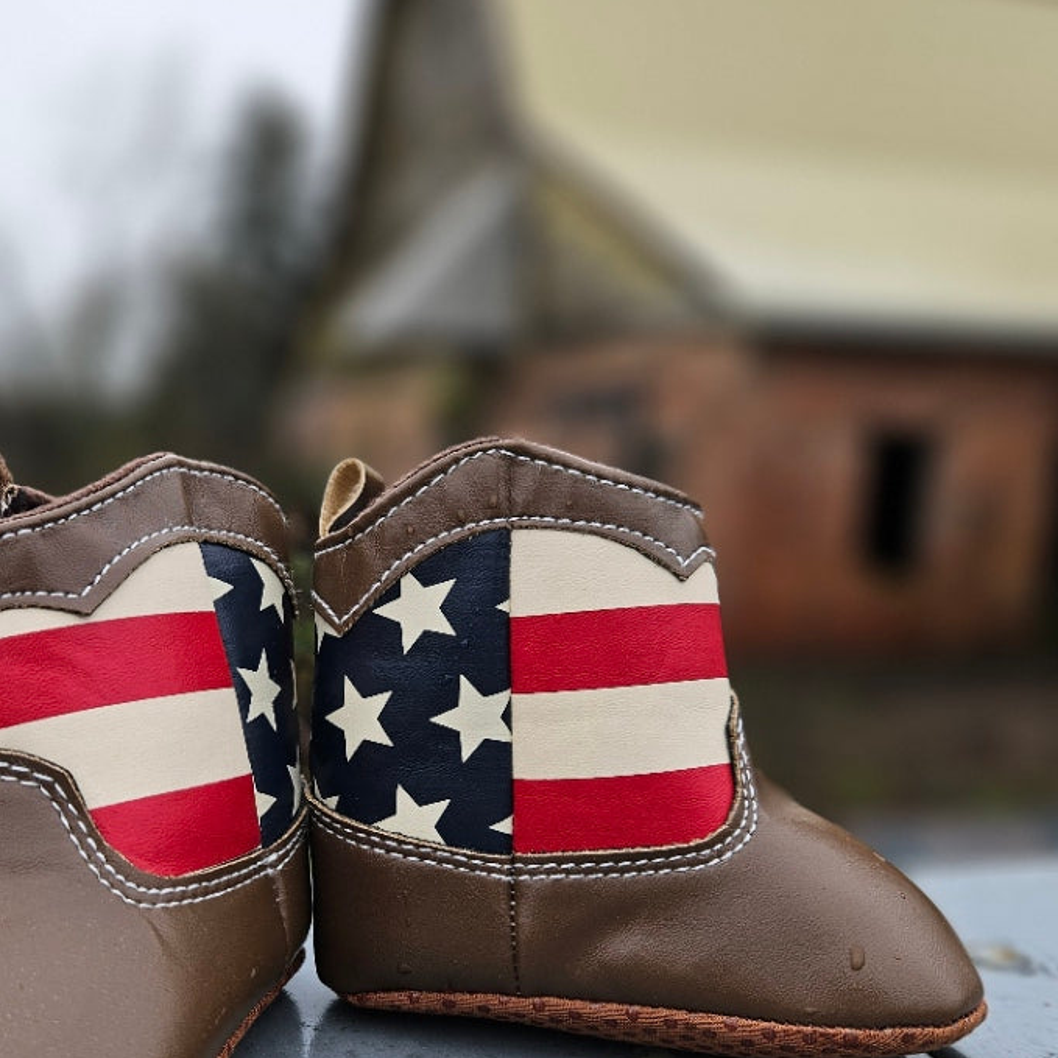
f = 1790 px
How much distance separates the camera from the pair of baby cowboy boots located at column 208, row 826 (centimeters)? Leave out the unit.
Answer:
30.1
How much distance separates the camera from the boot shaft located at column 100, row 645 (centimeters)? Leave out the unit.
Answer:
28.9
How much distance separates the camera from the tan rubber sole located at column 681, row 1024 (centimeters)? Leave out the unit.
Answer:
30.6
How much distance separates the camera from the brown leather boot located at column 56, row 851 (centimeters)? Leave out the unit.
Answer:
28.3
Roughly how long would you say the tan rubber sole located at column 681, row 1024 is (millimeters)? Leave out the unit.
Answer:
104
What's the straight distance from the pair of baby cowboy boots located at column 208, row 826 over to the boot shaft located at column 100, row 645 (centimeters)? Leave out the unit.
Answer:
3.6
